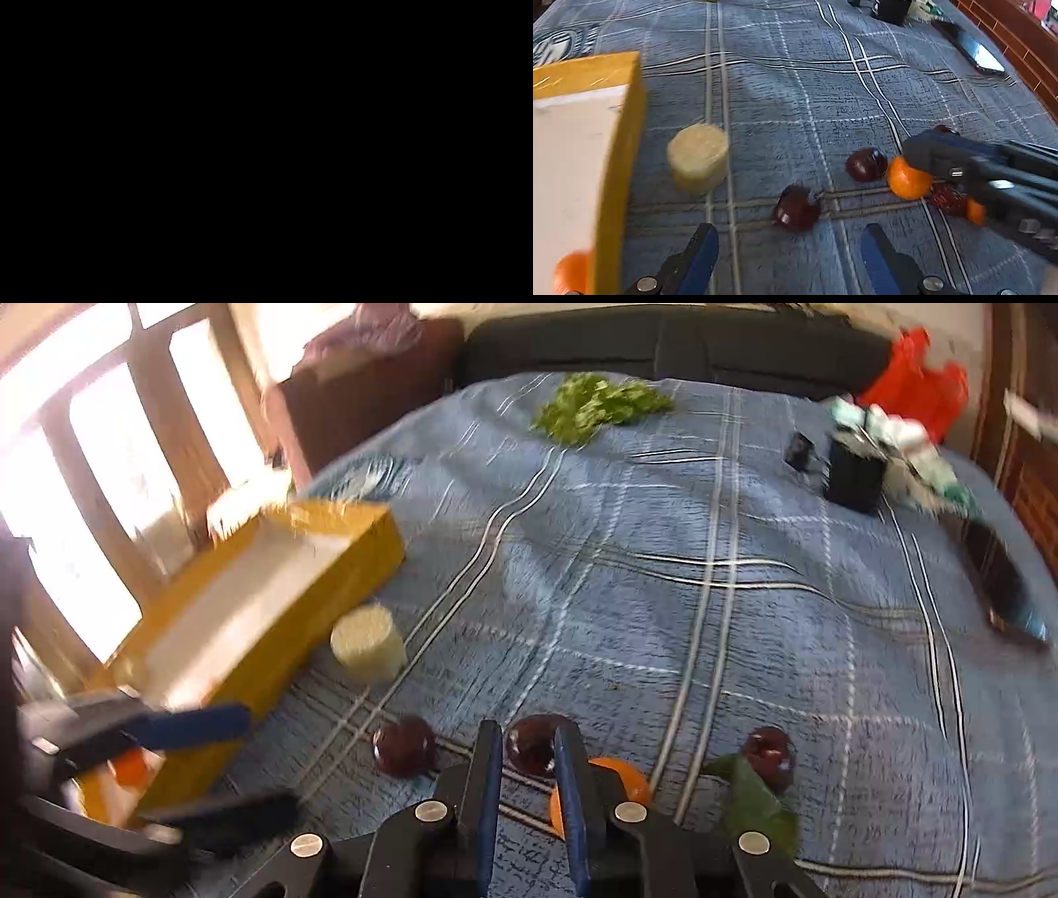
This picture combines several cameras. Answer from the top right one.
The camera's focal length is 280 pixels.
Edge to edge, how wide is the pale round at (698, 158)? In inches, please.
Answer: 1.4
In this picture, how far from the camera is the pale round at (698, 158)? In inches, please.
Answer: 6.0
